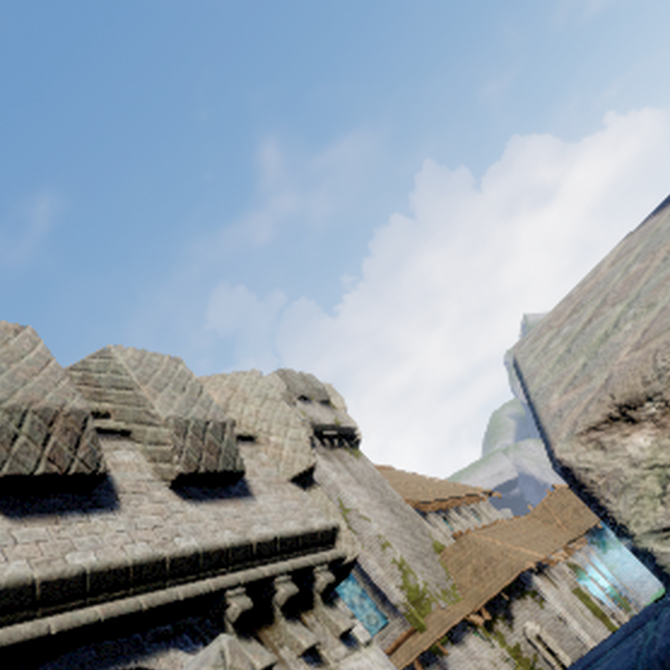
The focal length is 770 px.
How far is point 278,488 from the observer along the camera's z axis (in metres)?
10.2

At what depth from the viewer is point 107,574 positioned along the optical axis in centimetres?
629

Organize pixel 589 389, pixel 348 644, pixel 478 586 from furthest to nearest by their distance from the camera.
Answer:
pixel 478 586, pixel 348 644, pixel 589 389

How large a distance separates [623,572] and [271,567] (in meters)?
43.2

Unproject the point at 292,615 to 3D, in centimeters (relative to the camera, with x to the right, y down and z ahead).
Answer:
(-50, 329, 859)

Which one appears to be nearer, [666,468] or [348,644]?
[666,468]

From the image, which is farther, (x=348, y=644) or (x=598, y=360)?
(x=348, y=644)

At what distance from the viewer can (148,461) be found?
8.28m

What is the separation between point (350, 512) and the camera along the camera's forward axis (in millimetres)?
34892

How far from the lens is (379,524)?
34789 millimetres

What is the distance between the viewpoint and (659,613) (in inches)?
106

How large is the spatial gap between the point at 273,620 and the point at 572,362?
7281mm

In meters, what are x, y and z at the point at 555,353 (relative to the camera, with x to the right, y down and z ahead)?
(0.62, 0.07, 2.23)

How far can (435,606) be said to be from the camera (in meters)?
32.6

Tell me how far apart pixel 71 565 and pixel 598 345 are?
5300 mm

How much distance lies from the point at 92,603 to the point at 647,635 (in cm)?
491

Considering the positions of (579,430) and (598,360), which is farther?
(598,360)

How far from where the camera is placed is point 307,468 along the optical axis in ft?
35.2

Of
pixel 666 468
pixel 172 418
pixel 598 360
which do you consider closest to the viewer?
pixel 666 468

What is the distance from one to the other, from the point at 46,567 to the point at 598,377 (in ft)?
17.5

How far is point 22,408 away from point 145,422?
201 centimetres

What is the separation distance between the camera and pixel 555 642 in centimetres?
3294

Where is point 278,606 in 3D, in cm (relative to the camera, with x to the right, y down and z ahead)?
(-66, 311, 841)
